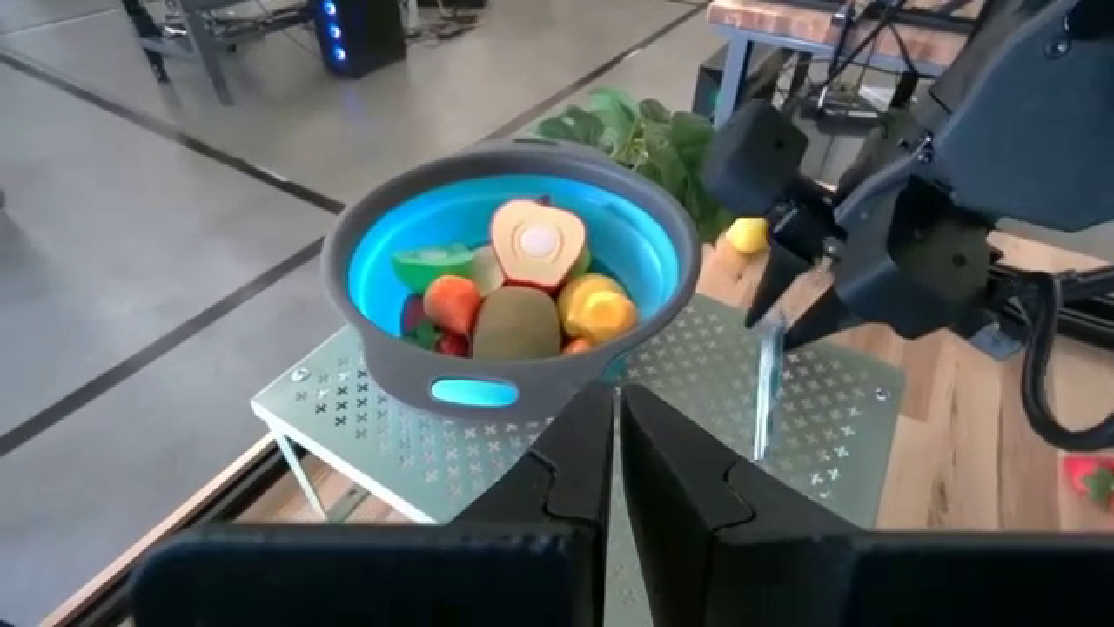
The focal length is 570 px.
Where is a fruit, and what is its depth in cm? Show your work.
Location: (449, 302)
Opposite edges: (424, 294), (477, 311)
Apparent span = √((477 - 424)² + (311 - 294)²) = 56 px
Real span ≈ 3.0 cm
Depth = focal length · real span / apparent span = 570 · 3.0 / 56 = 30.5 cm
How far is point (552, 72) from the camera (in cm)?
341.5
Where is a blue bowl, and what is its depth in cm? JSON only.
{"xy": [430, 209], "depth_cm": 35.6}
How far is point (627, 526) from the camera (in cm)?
26.6
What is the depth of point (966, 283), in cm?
23.1
